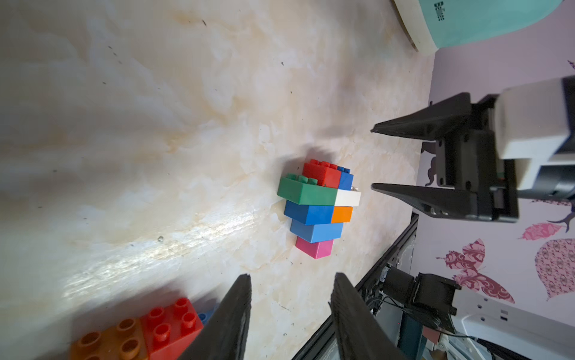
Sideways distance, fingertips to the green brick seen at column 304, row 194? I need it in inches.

Right by 0.6 in.

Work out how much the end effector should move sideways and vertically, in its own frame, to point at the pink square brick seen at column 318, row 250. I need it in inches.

Right by 1.3 in; down by 3.5 in.

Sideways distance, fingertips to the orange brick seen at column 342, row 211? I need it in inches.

Right by 2.6 in.

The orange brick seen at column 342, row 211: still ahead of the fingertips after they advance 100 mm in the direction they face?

Yep.

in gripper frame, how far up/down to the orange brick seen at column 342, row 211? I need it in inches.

Down by 2.5 in.

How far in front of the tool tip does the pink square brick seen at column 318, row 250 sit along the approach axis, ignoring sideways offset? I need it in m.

0.104 m.

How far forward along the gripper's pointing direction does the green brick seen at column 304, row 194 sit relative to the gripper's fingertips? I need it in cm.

9.8 cm.

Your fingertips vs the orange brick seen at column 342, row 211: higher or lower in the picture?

Lower.

